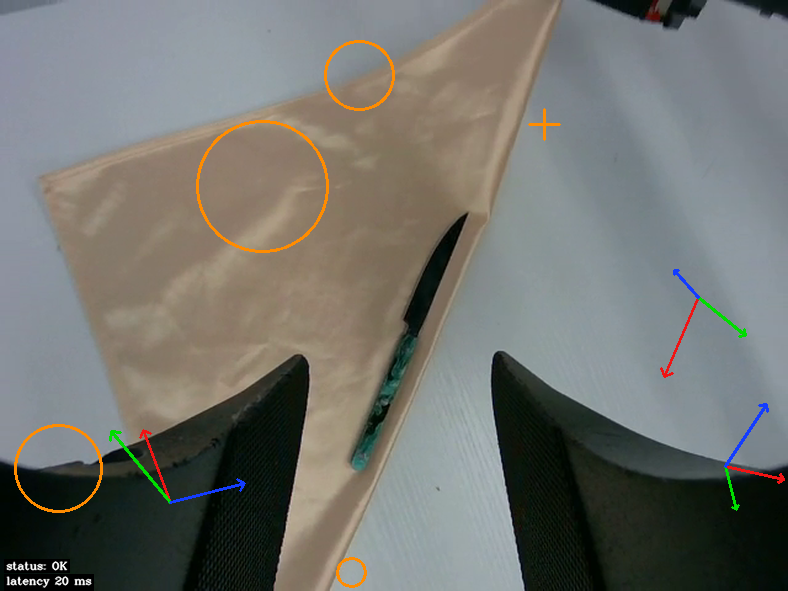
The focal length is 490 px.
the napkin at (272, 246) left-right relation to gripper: Left.
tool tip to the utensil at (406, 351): 25.6 cm.
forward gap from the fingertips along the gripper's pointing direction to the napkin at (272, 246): 20.7 cm.
